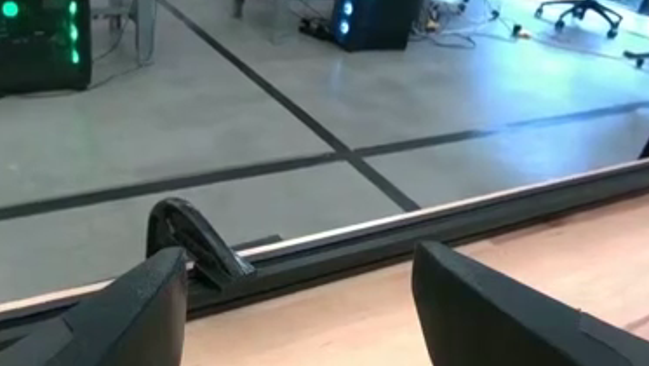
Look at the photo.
How far does the camera sit from the spot at pixel (x=333, y=234)?
=> Looks like 0.37 m.
Which of the two, the spot at pixel (x=223, y=213) or the spot at pixel (x=394, y=107), is further from the camera?
=> the spot at pixel (x=394, y=107)
Which one is more in the foreground, the spot at pixel (x=555, y=60) or the spot at pixel (x=56, y=192)?
=> The spot at pixel (x=56, y=192) is nearer.
distance camera the spot at pixel (x=268, y=155)
=> Roughly 2.13 m.
